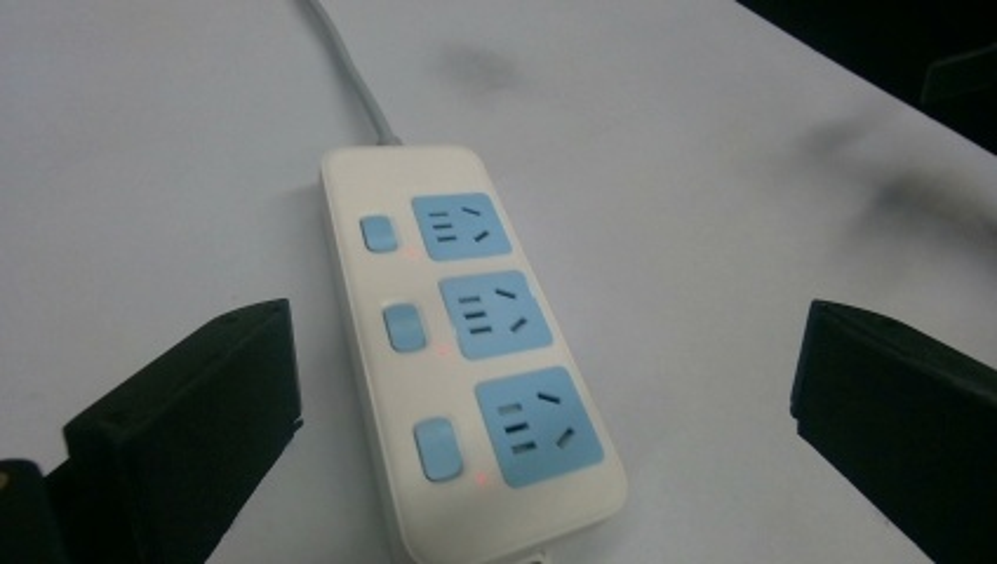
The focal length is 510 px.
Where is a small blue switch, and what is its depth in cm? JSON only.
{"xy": [438, 447], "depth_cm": 15.0}
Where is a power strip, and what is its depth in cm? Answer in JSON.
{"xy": [497, 461], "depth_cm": 15.2}
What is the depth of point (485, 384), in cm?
16.6
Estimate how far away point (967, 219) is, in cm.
37.6
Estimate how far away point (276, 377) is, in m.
0.078
